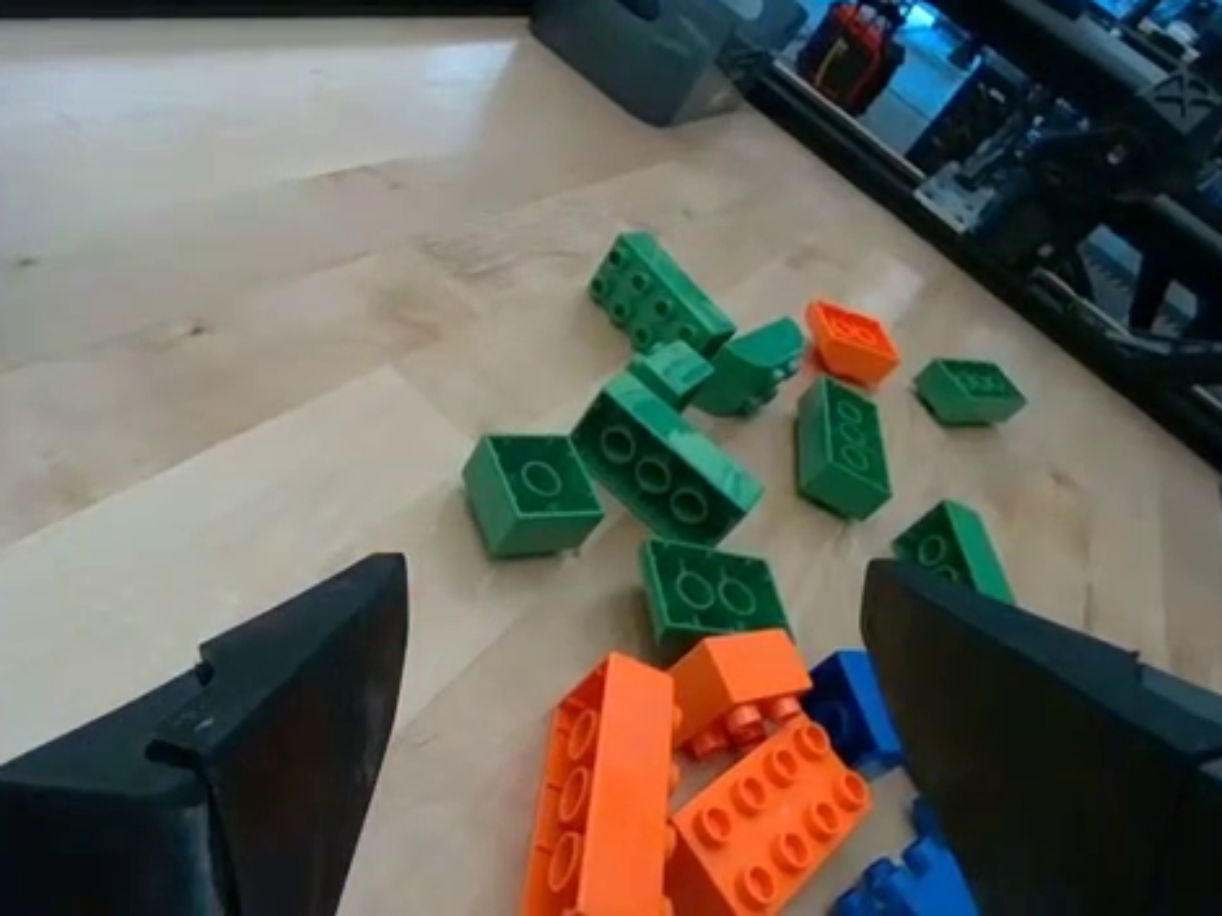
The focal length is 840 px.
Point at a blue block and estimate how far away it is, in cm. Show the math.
Position in the image: (844, 704)
Edge pixels: (828, 658), (870, 778)
Size in pixels = sqrt((870 - 828)^2 + (778 - 658)^2) = 127 px
Actual size: about 3.6 cm
Distance = focal length * actual size / size in pixels = 840 * 3.6 / 127 = 23.8 cm
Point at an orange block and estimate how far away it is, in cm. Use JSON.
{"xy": [608, 782], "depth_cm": 18.9}
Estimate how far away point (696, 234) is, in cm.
49.0
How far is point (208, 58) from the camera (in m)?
0.372
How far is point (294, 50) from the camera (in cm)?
41.2
